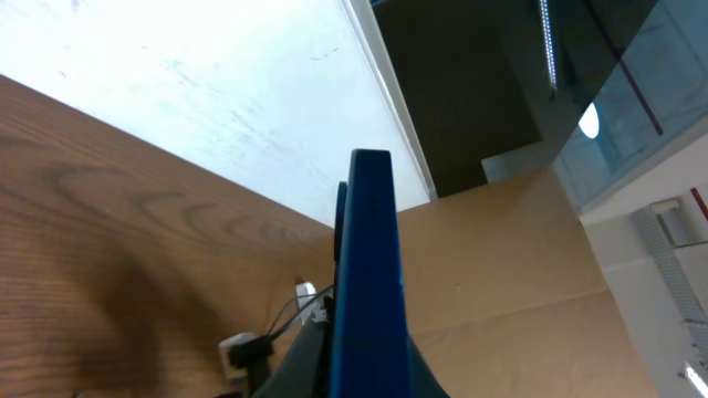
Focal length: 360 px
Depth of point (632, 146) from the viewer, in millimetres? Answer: approx. 2892 millimetres
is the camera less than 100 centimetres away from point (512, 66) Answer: yep
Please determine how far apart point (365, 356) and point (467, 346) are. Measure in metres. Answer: approx. 1.184 metres
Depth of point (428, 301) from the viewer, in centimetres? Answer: approx. 117.9 centimetres
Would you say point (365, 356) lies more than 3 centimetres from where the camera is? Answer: yep
